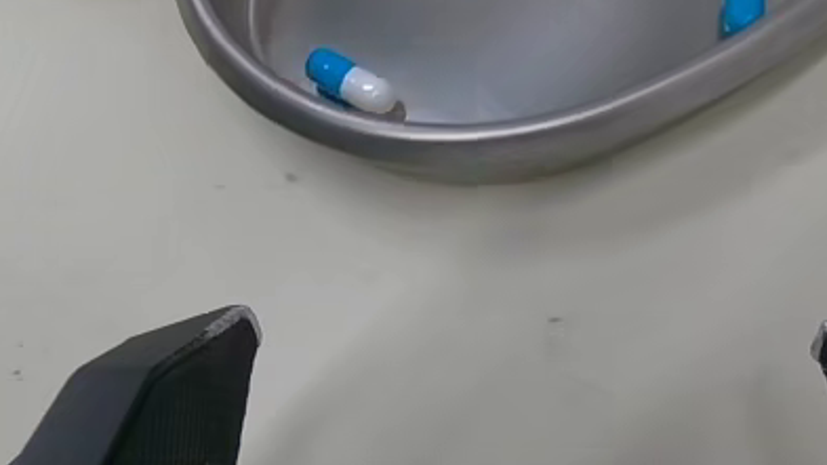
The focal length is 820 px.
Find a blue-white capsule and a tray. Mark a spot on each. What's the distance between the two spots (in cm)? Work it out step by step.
Blue-white capsule: pixel (339, 78), depth ≈ 16.0 cm
Tray: pixel (541, 53), depth ≈ 16.6 cm
Difference across the image ≈ 4.1 cm
Depth difference = 16.6 − 16.0 = 0.6 cm
Straight-line distance = √(difference across the image² + depth difference²) = √(4.1² + 0.6²) = 4.1 cm
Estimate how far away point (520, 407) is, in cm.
14.1
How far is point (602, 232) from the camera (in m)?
0.152
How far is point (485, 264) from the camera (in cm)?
15.3
